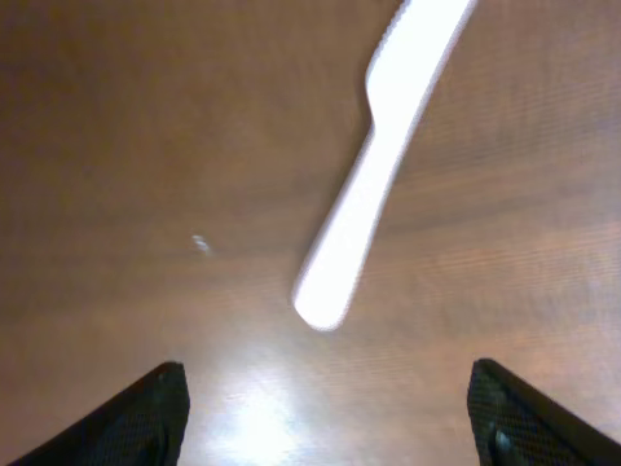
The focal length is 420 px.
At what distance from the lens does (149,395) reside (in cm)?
7.7

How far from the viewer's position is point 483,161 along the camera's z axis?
0.17 meters

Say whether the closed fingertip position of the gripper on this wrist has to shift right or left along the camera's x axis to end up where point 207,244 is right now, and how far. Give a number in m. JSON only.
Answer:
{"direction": "left", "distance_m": 0.053}

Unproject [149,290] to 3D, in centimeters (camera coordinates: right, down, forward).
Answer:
(-8.3, 3.0, 22.0)

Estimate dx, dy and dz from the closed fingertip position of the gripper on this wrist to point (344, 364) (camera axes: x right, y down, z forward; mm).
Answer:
(13, 31, 114)

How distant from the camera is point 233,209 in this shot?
0.20m

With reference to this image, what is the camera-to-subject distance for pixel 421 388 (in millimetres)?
204

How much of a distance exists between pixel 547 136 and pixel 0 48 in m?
0.24

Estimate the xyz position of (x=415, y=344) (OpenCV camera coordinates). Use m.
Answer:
(0.050, 0.053, 0.198)

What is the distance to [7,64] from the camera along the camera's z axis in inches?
7.91

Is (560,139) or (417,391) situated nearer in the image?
(560,139)

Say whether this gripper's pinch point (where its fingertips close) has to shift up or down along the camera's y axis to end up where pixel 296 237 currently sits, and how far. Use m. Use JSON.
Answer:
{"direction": "up", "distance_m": 0.032}

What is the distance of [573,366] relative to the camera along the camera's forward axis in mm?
185

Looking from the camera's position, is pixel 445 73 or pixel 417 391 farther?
pixel 417 391

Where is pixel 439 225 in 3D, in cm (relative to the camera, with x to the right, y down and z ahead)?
(5.6, -0.3, 18.0)

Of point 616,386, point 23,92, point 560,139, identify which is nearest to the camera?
point 560,139

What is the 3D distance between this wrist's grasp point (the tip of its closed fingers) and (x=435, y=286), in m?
0.11

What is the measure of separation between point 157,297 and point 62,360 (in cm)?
7.9

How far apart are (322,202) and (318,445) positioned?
0.441 ft

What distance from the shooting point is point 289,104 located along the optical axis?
179 millimetres

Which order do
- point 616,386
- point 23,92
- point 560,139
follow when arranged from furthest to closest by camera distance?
point 23,92 > point 616,386 > point 560,139

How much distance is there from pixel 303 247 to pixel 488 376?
122 millimetres

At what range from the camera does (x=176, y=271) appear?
0.21m

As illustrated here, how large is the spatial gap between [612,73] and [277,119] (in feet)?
0.43

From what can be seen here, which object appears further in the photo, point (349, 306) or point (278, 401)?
point (278, 401)

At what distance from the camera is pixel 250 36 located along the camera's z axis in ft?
0.57

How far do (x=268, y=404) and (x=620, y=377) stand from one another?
17.1 centimetres
